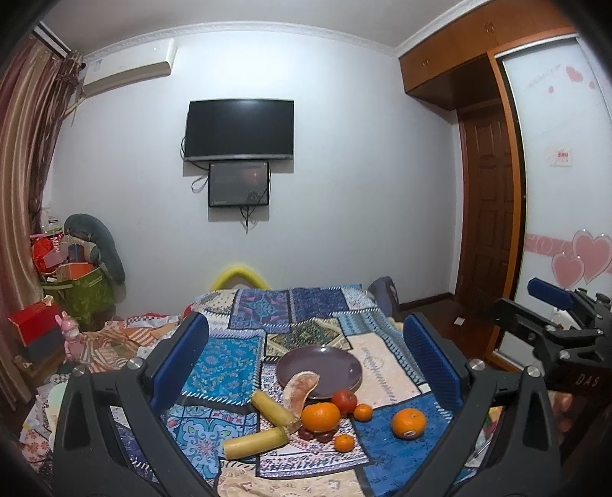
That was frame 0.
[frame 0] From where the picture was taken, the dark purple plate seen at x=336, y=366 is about 507 mm away.
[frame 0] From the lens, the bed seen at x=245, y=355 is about 543 mm away.
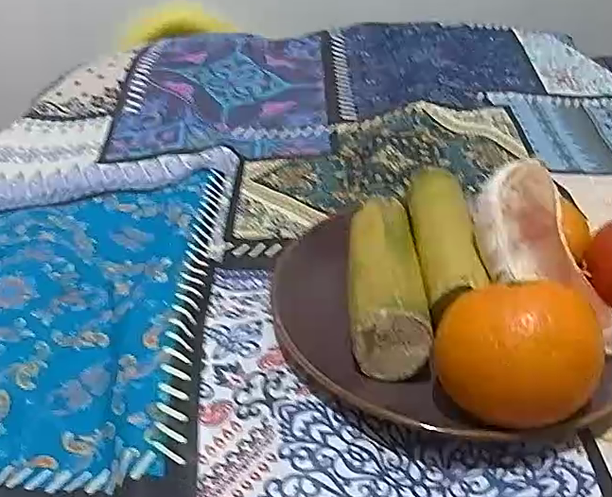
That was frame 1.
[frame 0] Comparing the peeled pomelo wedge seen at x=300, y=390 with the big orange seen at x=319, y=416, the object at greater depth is the peeled pomelo wedge.
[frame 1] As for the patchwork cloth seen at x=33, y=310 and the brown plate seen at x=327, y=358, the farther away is the patchwork cloth.
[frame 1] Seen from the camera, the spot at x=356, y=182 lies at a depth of 422 mm.
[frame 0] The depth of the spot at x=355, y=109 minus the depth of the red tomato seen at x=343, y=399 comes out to 1249 mm.
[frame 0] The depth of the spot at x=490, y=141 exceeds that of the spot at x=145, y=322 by 668 mm.
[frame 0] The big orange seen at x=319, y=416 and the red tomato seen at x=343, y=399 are 63 mm apart.
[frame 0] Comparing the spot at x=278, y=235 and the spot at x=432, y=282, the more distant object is the spot at x=432, y=282.
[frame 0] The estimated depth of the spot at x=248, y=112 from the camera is 1342 mm.
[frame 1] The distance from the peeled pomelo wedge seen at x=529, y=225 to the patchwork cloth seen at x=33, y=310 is 268 mm.
